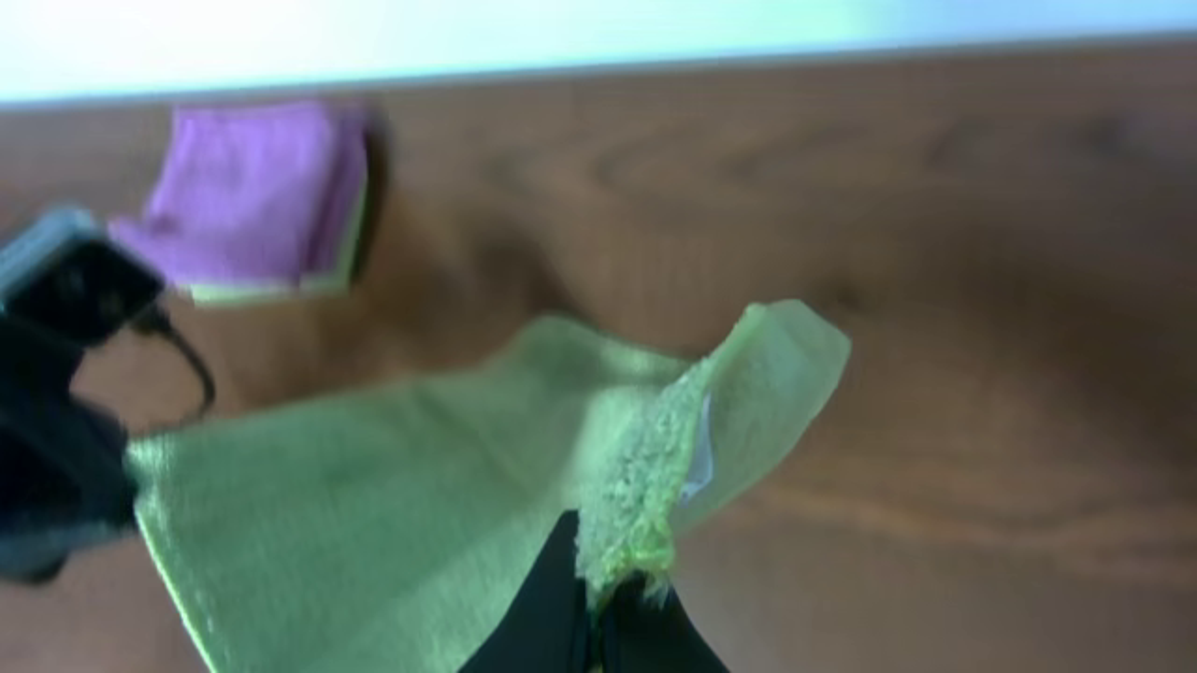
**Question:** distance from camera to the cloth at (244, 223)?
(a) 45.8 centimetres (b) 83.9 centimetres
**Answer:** a

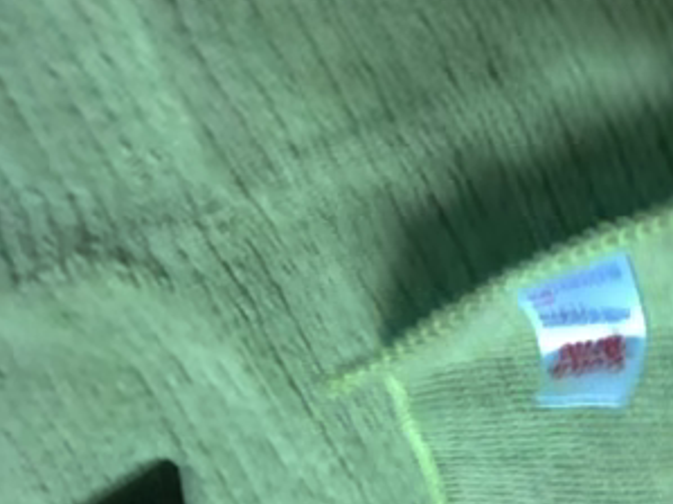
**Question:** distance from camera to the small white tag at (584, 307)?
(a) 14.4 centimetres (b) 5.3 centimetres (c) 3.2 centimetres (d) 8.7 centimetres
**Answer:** a

